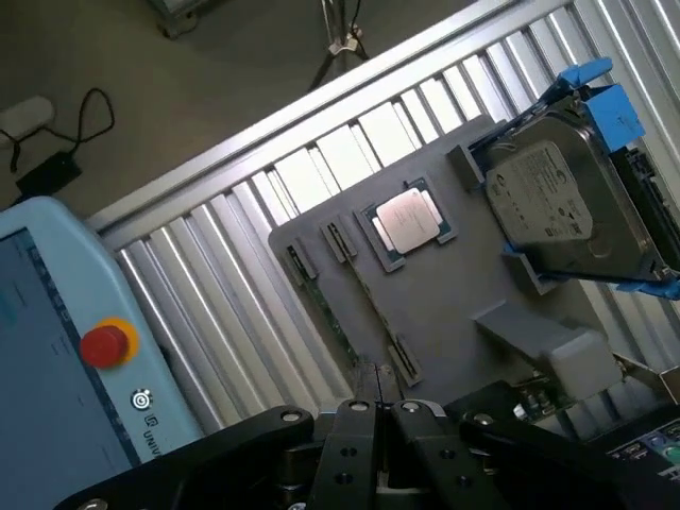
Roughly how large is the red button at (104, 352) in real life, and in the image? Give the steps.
True size ≈ 3.0 cm
Opposite edges: (104, 326), (104, 368)
Apparent size = 368 − 326 = 42 px
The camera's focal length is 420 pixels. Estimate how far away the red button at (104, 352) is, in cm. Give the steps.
Depth = focal length × true size / apparent size = 420 × 3.0 / 42 = 30.0 cm
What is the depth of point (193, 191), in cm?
35.3
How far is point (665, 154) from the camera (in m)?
0.344
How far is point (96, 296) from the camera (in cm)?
31.5
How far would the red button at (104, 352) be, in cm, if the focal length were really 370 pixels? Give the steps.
Depth = focal length × true size / apparent size = 370 × 3.0 / 42 = 26.4 cm
